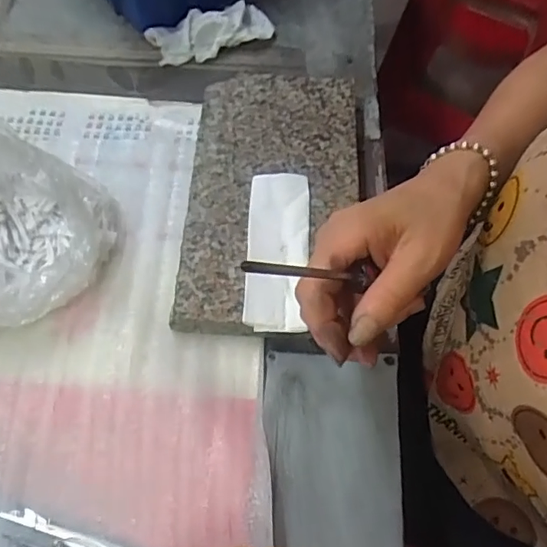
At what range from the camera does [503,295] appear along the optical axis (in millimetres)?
313

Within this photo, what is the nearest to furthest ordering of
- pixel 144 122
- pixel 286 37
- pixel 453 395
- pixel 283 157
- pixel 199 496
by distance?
1. pixel 199 496
2. pixel 453 395
3. pixel 283 157
4. pixel 144 122
5. pixel 286 37

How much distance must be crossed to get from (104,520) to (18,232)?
8.97 inches

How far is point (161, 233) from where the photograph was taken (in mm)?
427

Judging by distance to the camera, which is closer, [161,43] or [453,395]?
[453,395]

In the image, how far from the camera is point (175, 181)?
17.83 inches

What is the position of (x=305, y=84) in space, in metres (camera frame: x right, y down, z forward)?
(0.027, -0.163, 0.476)

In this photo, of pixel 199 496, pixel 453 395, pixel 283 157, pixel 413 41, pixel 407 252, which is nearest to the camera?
pixel 407 252

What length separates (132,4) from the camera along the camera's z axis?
0.526 metres

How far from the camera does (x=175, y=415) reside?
334 mm

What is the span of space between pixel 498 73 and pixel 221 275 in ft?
3.684

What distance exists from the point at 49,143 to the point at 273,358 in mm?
284

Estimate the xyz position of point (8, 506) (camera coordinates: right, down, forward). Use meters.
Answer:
(-0.169, 0.149, 0.316)

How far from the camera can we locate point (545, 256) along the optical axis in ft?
0.947

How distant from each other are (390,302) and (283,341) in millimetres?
120

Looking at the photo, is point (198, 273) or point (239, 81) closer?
point (198, 273)

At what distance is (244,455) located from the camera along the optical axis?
12.67 inches

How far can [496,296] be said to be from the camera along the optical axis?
318 mm

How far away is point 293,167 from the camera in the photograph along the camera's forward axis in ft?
1.408

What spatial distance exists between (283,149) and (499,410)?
254mm

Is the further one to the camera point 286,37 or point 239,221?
point 286,37

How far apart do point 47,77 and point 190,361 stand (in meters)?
0.330

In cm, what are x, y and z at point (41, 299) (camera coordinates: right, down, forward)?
(-15.4, 1.8, 34.3)
